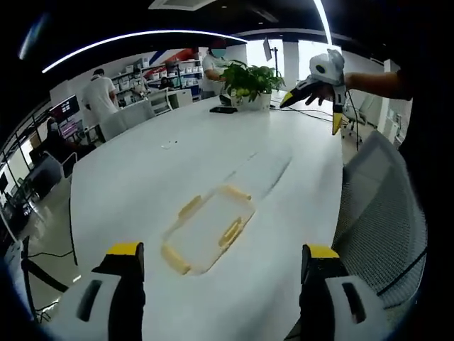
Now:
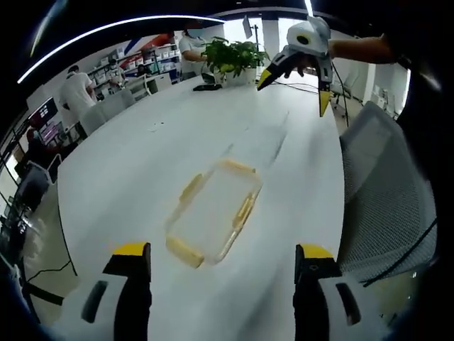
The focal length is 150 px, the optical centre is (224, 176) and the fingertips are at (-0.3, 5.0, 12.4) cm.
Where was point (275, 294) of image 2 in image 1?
[254, 305]
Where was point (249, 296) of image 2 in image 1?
[230, 305]
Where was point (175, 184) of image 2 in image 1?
[177, 199]
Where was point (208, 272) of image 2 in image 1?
[194, 280]
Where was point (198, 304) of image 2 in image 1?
[182, 308]
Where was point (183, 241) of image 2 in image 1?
[175, 251]
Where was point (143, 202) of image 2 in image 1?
[147, 212]
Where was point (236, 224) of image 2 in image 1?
[222, 244]
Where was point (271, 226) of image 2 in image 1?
[255, 249]
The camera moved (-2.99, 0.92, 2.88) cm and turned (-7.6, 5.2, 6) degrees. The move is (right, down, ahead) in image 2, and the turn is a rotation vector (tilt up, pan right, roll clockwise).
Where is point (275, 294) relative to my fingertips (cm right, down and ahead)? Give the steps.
Match in image 1: (254, 305)
Lens distortion: too large to triangulate
Depth: about 14.5 cm
Right of the camera: about 6.8 cm
Down from the camera: about 15.7 cm
From the fingertips = (right, down, depth) - fingertips = (6.8, 15.7, 14.5) - (-0.3, 5.0, 12.4) = (7.1, 10.7, 2.1) cm
Between the fingers? no
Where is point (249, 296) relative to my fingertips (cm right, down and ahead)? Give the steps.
Match in image 1: (230, 305)
Lens distortion: too large to triangulate
Depth: about 14.8 cm
Right of the camera: about 3.3 cm
Down from the camera: about 15.7 cm
From the fingertips = (right, down, depth) - fingertips = (3.3, 15.7, 14.8) - (-0.3, 5.0, 12.4) = (3.6, 10.7, 2.4) cm
Between the fingers? no
